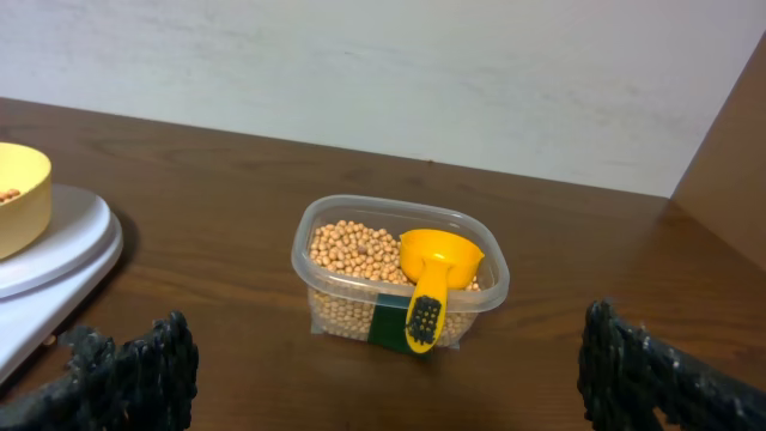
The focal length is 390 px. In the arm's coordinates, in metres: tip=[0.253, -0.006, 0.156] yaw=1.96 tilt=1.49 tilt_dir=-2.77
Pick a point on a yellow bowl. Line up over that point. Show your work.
Yellow bowl: pixel (25, 163)
Where the gripper would land: below the picture
Error right in the picture: about -0.269 m
Error up in the picture: about 0.215 m
Picture right, in the arm's axes = (cos(yaw), sin(yaw)) = (cos(1.96), sin(1.96)) = (-0.379, 0.925)
Picture up, in the arm's axes = (-sin(yaw), cos(yaw)) = (-0.925, -0.379)
Move = error right * picture right + error up * picture up = -0.269 * (-0.379, 0.925) + 0.215 * (-0.925, -0.379) = (-0.097, -0.330) m
Target = tip + move = (0.253, -0.006) + (-0.097, -0.330) = (0.156, -0.336) m
Length of the move = sqrt((-0.097)^2 + (-0.330)^2) = 0.344 m
Lined up already (within 0.02 m)? 0.344 >= 0.02, so no
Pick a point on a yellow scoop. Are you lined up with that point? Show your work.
Yellow scoop: pixel (439, 258)
Where the gripper would land: below the picture
Error right in the picture: about 0.059 m
Error up in the picture: about 0.176 m
Picture right, in the arm's axes = (cos(yaw), sin(yaw)) = (cos(1.96), sin(1.96)) = (-0.379, 0.925)
Picture up, in the arm's axes = (-sin(yaw), cos(yaw)) = (-0.925, -0.379)
Move = error right * picture right + error up * picture up = 0.059 * (-0.379, 0.925) + 0.176 * (-0.925, -0.379) = (-0.185, -0.012) m
Target = tip + move = (0.253, -0.006) + (-0.185, -0.012) = (0.068, -0.018) m
Length of the move = sqrt((-0.185)^2 + (-0.012)^2) = 0.185 m
Lined up (within 0.02 m)? 0.185 >= 0.02, so no
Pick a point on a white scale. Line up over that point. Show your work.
White scale: pixel (54, 271)
Where the gripper would land: below the picture
Error right in the picture: about -0.210 m
Error up in the picture: about 0.145 m
Picture right, in the arm's axes = (cos(yaw), sin(yaw)) = (cos(1.96), sin(1.96)) = (-0.379, 0.925)
Picture up, in the arm's axes = (-sin(yaw), cos(yaw)) = (-0.925, -0.379)
Move = error right * picture right + error up * picture up = -0.210 * (-0.379, 0.925) + 0.145 * (-0.925, -0.379) = (-0.055, -0.249) m
Target = tip + move = (0.253, -0.006) + (-0.055, -0.249) = (0.198, -0.255) m
Length of the move = sqrt((-0.055)^2 + (-0.249)^2) = 0.255 m
Lined up already (within 0.02 m)? 0.255 >= 0.02, so no
